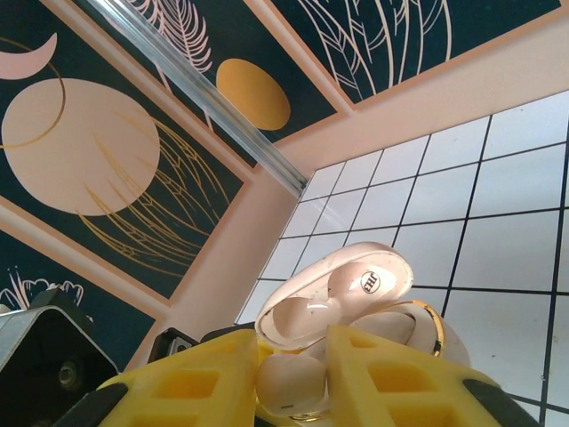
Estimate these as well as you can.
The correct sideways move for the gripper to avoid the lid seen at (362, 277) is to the left.
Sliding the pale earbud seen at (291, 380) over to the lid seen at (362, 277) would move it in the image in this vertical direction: up.
